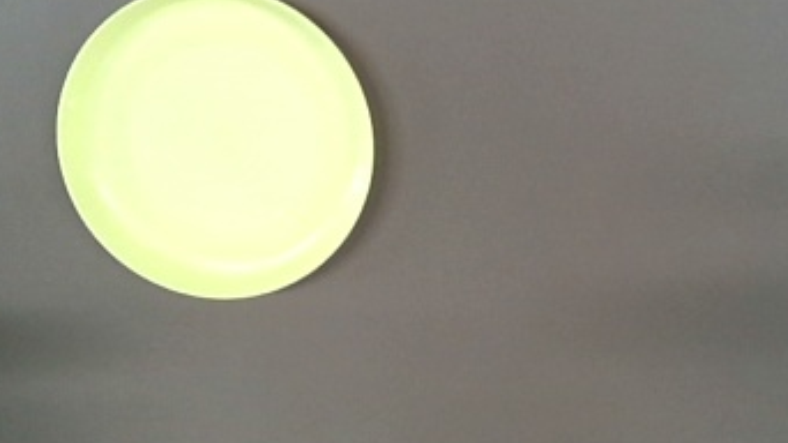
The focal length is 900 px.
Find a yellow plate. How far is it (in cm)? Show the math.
Position in the image: (213, 114)
Edges: (58, 141), (372, 141)
Size in pixels = 372 - 58 = 314 px
Physical size: about 18.4 cm
Depth = focal length * physical size / size in pixels = 900 * 18.4 / 314 = 52.7 cm
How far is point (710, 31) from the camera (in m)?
0.506
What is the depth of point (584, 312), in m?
0.545
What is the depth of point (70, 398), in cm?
57.3
